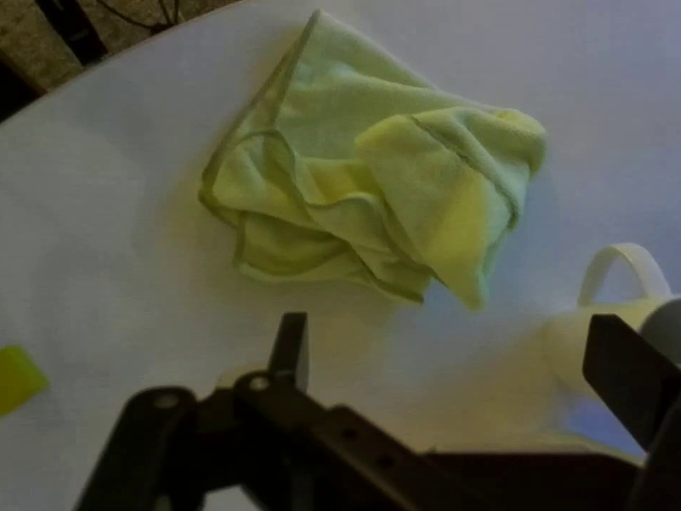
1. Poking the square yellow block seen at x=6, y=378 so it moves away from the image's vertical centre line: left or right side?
right
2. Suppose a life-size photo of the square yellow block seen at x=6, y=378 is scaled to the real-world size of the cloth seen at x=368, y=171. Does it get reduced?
no
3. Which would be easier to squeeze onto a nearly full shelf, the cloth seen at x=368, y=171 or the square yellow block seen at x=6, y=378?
the square yellow block
